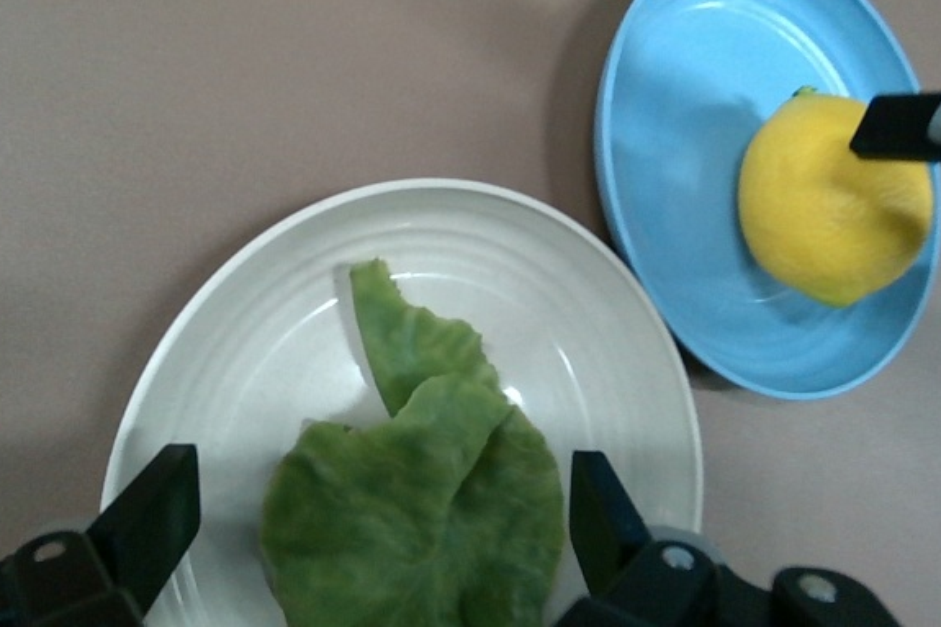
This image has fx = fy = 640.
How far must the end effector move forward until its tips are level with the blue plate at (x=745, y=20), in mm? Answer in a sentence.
The approach depth from the fingertips to the blue plate at (x=745, y=20) is about 142mm.
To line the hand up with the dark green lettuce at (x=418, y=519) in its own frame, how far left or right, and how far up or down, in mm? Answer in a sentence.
In the tool frame, pointing the fingers straight at the dark green lettuce at (x=418, y=519) calls for a shift of 8mm right and 25mm down.
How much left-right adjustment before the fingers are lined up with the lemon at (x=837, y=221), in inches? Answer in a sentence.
The horizontal offset in the image from the tool tip to the lemon at (x=837, y=221) is 6.3in right.
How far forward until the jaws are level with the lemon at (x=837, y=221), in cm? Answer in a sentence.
In the gripper's forward direction, the gap from the tips to the lemon at (x=837, y=221) measures 7.3cm.
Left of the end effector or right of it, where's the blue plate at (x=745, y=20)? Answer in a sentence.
Aligning the TCP with the blue plate at (x=745, y=20) requires a shift to the right.
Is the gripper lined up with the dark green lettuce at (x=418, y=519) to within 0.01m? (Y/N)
N
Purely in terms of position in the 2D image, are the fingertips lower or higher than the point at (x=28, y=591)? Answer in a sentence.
In the 2D image, the fingertips appear higher than the point at (x=28, y=591).
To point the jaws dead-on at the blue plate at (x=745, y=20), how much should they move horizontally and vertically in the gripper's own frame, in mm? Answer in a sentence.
Aligning the claw with the blue plate at (x=745, y=20) in the end effector's frame takes 158mm right and 153mm up.
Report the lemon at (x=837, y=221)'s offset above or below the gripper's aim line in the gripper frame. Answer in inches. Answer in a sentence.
The up/down move of the end effector in its own frame that lines it up with the lemon at (x=837, y=221) is 2.5in up.
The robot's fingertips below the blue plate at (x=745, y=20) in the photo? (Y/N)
Y.
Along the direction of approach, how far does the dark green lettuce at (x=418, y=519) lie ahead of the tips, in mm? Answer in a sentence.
The forward distance from the fingertips along the tool axis to the dark green lettuce at (x=418, y=519) is 26mm.
